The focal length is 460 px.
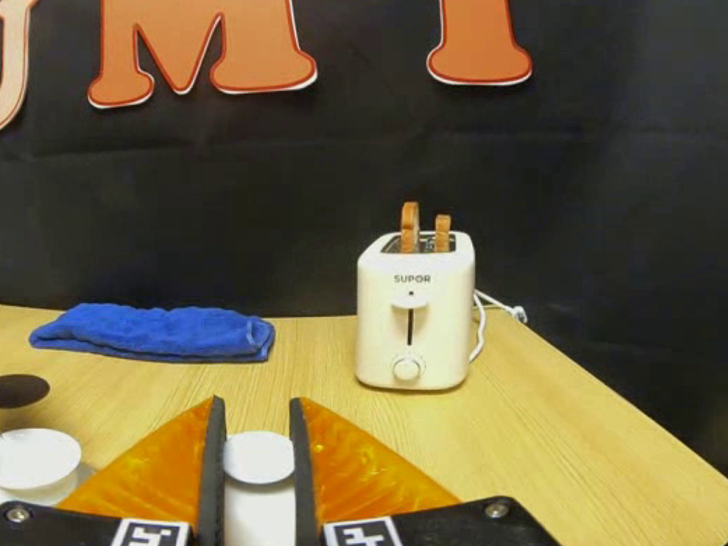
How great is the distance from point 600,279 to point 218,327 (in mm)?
618

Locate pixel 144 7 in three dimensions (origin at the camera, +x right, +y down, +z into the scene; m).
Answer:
(-0.348, -0.505, 0.555)

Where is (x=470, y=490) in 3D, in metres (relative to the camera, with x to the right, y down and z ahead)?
(0.099, 0.204, 0.322)

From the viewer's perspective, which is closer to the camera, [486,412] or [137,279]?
[486,412]

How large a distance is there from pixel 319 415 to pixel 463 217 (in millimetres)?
572

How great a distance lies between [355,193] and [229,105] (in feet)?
0.82

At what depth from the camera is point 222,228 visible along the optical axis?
0.69 metres

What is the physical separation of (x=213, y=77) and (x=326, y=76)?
0.594 feet

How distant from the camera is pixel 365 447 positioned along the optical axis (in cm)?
12.6

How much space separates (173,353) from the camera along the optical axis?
0.58m

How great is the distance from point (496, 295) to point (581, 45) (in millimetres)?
464

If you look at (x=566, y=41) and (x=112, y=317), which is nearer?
(x=566, y=41)

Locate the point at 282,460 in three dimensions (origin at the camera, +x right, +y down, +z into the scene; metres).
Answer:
(-0.020, 0.065, 0.123)

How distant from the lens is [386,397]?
0.50 m

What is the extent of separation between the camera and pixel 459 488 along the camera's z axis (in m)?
0.33

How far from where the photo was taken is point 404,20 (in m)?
0.55

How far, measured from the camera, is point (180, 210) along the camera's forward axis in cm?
67.7

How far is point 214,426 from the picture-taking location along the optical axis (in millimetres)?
130

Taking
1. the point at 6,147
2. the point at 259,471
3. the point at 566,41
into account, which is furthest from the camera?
the point at 6,147

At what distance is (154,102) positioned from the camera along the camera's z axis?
24.18 inches

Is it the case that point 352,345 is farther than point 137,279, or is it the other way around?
point 137,279

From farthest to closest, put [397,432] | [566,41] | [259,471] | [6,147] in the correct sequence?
[6,147] → [566,41] → [397,432] → [259,471]

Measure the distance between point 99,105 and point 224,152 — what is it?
0.26 metres
